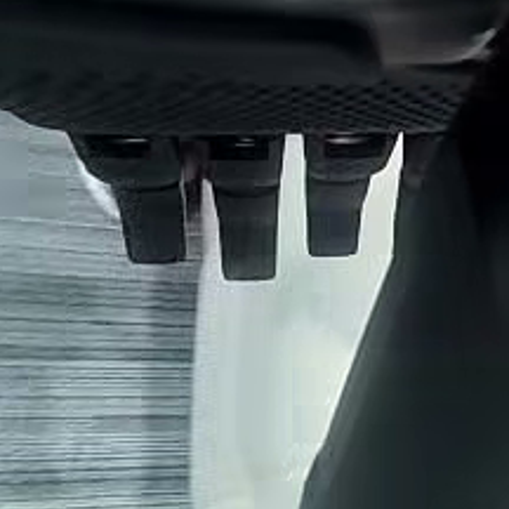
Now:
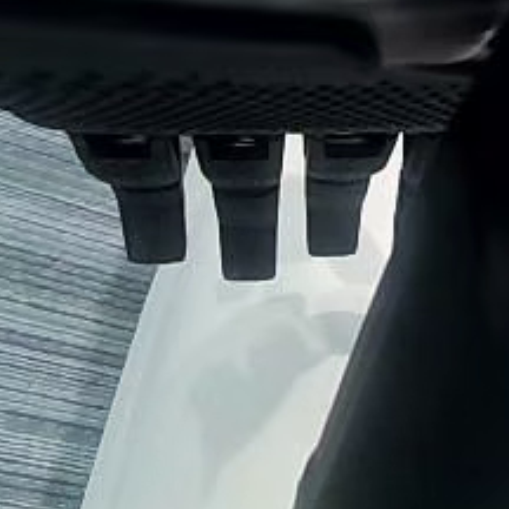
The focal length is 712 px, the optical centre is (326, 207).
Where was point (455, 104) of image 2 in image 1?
on the gripper
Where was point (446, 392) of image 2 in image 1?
on the gripper
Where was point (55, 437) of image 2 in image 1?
[143, 431]
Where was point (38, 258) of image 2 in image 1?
[91, 278]
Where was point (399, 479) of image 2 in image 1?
on the gripper
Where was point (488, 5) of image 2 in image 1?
on the gripper
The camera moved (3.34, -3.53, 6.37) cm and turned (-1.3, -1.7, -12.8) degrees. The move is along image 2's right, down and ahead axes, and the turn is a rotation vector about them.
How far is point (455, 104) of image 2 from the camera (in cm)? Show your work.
Same point in image 1: it moves with the camera, so can't triangulate
Depth ≈ 7.7 cm
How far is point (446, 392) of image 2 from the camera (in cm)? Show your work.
Same point in image 1: it moves with the camera, so can't triangulate
Depth ≈ 7.3 cm
